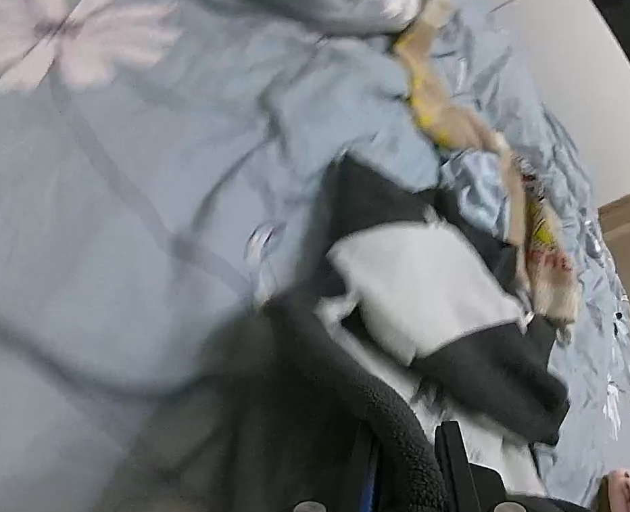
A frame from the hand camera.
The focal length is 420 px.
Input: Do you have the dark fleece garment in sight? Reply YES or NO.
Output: YES
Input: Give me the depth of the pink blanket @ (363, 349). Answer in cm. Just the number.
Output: pink blanket not visible
